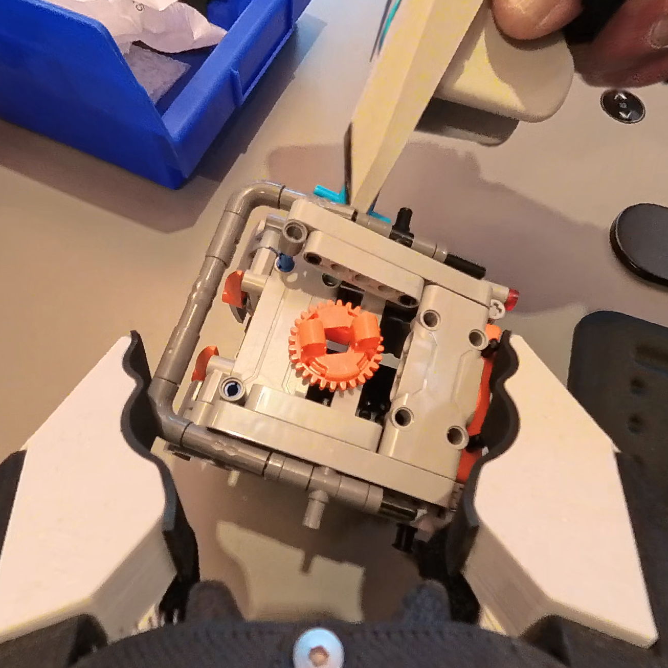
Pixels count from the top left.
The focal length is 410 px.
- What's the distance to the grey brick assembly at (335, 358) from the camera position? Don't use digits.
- Twelve centimetres.
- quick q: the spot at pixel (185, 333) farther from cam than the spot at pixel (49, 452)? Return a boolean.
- True
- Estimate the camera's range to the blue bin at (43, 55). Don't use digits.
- Nineteen centimetres.
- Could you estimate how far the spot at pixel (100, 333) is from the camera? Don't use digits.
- Twenty-two centimetres.
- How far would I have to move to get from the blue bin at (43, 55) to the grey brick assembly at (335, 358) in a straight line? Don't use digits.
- Twenty centimetres.
